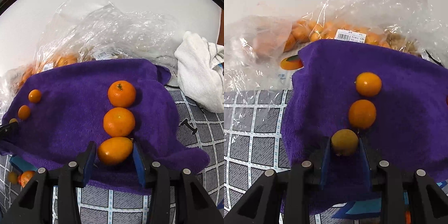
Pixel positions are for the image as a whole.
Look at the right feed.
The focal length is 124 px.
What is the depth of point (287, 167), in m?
0.11
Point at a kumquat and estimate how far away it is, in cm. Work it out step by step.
Location: (344, 144)
Edges: (332, 148), (357, 136)
Size in pixels = sqrt((357 - 332)^2 + (148 - 136)^2) = 28 px
Real size: about 2.5 cm
Depth = focal length * real size / size in pixels = 124 * 2.5 / 28 = 11.1 cm
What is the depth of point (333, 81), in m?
0.16
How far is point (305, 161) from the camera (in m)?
0.08
